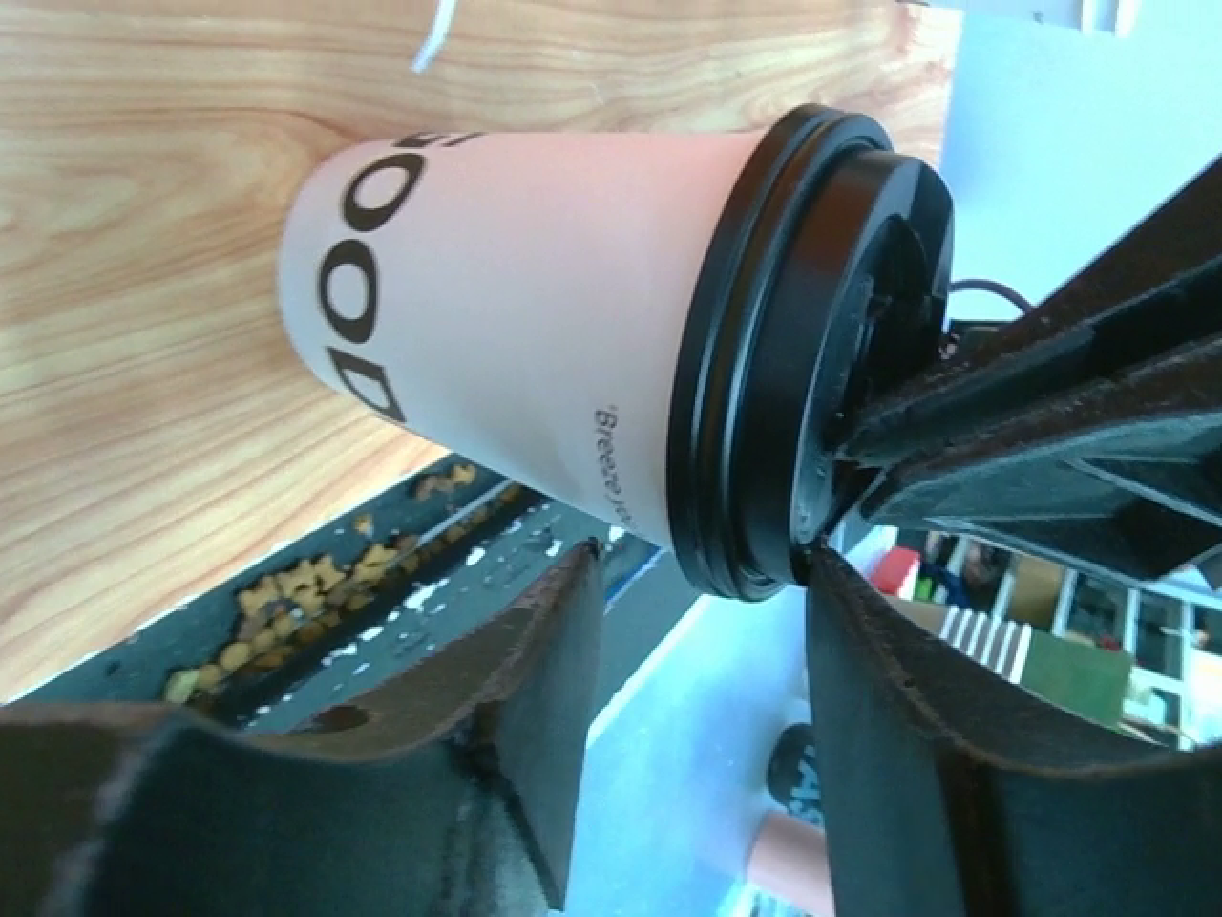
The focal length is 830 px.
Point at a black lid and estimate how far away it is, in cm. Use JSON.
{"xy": [816, 310], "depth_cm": 11.7}
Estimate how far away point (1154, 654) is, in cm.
403.2
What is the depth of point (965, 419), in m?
0.154
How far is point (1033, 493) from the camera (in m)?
0.153
